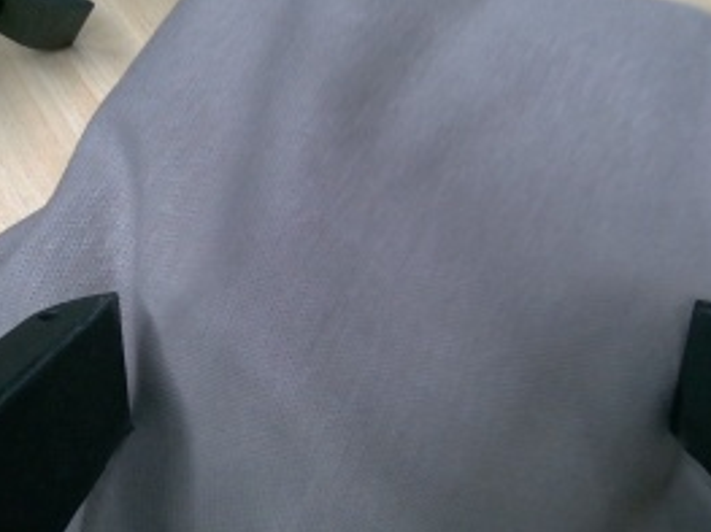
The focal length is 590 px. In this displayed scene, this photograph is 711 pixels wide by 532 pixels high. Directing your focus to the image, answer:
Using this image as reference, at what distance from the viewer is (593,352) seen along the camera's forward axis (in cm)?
8.8

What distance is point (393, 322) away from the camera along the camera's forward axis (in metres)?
0.088

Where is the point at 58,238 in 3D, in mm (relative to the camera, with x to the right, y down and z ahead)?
(-48, -4, 93)

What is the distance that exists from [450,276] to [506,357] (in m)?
0.015

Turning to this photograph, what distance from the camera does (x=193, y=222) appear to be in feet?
0.306

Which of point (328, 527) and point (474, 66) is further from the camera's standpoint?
point (474, 66)

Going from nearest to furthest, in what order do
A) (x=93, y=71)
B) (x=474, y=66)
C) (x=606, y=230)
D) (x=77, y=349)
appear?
1. (x=77, y=349)
2. (x=606, y=230)
3. (x=474, y=66)
4. (x=93, y=71)

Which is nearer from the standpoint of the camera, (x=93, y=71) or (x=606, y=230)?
(x=606, y=230)

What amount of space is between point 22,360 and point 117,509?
0.103 ft

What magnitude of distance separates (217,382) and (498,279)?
45mm

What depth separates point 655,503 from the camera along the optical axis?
0.283 feet

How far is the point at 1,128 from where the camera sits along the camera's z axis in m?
0.157

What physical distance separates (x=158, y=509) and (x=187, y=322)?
0.091 feet

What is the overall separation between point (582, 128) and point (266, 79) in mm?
61

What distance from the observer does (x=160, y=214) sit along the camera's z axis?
9.3 cm

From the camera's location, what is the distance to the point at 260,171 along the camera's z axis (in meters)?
0.106

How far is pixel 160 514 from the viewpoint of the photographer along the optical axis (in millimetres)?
85

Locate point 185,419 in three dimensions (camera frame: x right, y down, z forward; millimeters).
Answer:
(-26, 23, 87)

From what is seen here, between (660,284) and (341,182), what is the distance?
0.180 feet

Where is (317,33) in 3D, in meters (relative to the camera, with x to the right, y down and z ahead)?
(-0.007, -0.045, 0.113)

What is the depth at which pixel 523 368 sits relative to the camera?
8.6 cm

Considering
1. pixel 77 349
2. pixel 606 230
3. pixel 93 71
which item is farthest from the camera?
pixel 93 71

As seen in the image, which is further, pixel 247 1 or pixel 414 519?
pixel 247 1
